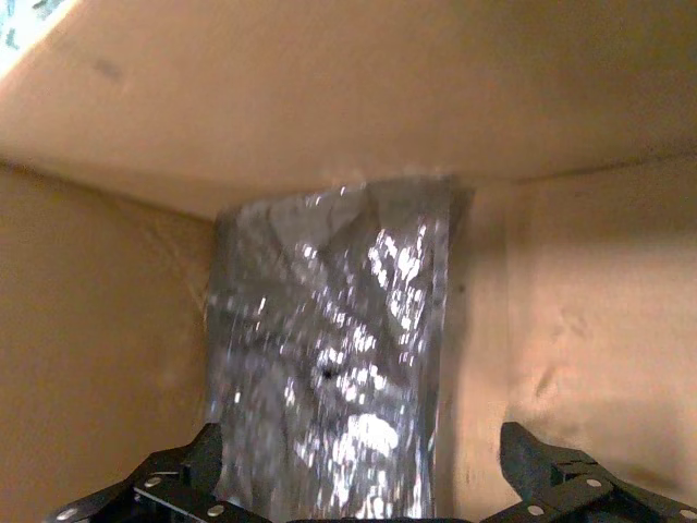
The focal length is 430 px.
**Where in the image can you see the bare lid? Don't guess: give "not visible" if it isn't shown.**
not visible

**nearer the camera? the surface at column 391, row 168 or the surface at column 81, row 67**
Looks like the surface at column 81, row 67.

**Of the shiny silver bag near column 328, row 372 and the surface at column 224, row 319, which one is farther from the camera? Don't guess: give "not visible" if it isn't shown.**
The surface at column 224, row 319 is the farther one.

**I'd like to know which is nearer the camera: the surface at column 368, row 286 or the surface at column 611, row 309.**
The surface at column 611, row 309 is closer.

